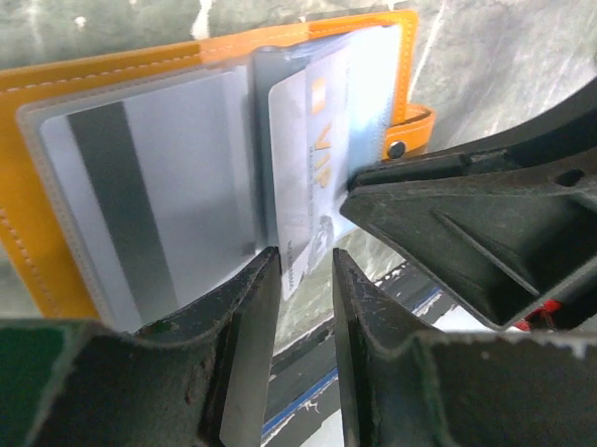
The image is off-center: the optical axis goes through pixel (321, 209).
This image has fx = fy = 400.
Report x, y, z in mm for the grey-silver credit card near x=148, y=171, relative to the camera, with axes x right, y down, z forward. (-47, -10, 106)
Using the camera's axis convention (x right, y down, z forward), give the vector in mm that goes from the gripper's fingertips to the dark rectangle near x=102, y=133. (-53, -37, -56)
